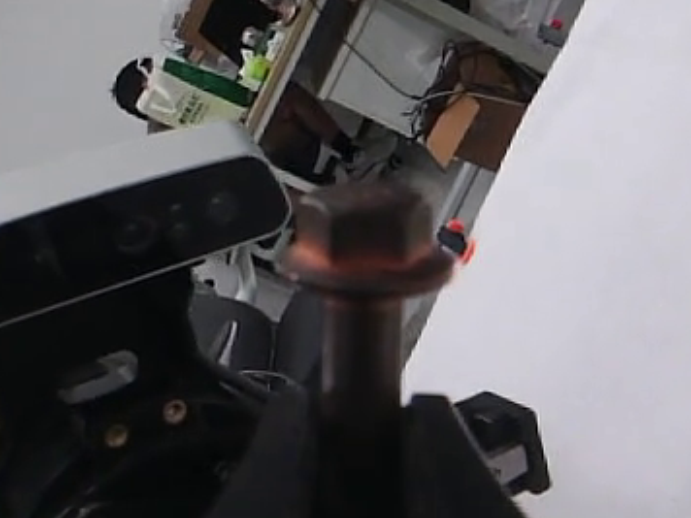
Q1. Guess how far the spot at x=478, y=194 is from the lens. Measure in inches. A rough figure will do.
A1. I'd estimate 110 in.

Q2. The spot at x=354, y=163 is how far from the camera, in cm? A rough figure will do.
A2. 351 cm from the camera.

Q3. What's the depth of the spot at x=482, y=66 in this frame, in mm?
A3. 2324 mm.

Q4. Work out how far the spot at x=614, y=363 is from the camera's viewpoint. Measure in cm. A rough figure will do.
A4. Estimated at 46 cm.

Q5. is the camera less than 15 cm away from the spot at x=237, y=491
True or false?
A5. true

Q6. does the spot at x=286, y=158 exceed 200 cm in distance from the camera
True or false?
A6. true

